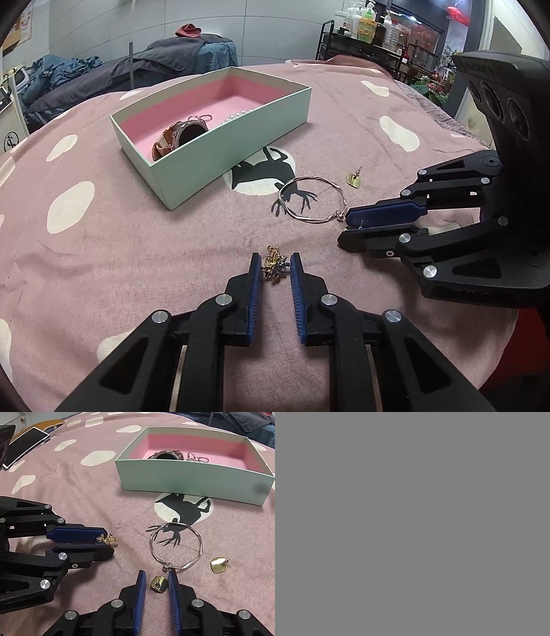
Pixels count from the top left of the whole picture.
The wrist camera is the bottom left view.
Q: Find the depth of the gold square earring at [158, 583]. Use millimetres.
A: 116
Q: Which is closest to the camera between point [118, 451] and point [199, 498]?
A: point [199, 498]
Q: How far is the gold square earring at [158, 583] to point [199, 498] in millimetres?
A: 119
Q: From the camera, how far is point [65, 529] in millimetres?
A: 131
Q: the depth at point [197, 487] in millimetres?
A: 174
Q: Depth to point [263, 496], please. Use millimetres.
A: 142
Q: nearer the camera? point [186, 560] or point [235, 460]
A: point [186, 560]
